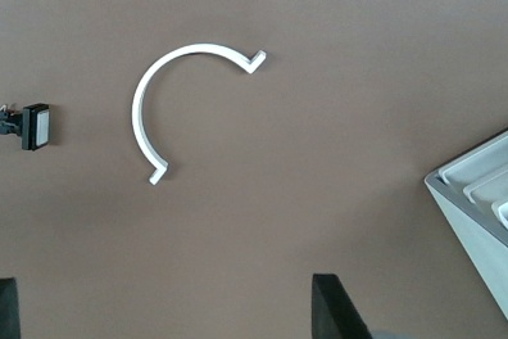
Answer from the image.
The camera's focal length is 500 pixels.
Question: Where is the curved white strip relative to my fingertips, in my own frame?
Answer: 13 millimeters to the right, 83 millimeters up and 411 millimeters forward in the hand's frame.

